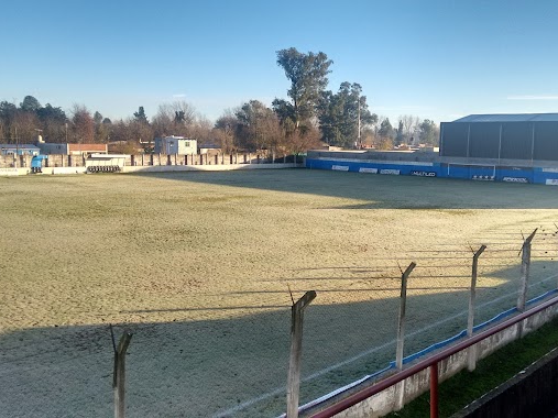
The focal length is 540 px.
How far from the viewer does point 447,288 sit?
11.2 metres

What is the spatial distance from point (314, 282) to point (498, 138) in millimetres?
42771

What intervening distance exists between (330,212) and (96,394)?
17.4 meters

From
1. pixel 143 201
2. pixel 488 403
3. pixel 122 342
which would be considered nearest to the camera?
pixel 122 342

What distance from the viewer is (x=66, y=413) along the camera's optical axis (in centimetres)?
621

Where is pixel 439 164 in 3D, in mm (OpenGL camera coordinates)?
(14608, 4055, -48332)

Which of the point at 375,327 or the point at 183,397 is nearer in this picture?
the point at 183,397

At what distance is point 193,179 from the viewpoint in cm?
4395

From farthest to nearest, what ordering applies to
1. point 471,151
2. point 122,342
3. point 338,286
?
point 471,151
point 338,286
point 122,342

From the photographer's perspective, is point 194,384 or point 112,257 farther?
point 112,257

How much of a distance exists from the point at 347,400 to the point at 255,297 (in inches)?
253

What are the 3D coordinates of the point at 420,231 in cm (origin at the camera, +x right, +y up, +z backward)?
(488, -78, -1830)

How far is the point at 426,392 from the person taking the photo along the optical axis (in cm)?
634

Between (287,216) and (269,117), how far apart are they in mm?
55803

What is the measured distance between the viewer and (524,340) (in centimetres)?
798

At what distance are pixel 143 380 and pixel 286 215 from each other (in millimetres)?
15818

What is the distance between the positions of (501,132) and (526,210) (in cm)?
2643

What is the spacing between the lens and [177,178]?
147ft

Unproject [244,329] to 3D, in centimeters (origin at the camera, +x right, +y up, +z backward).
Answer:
(-55, -196, -887)

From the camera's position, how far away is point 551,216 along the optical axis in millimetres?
22788

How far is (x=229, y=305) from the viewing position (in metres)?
10.2

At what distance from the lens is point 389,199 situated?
29.0 m
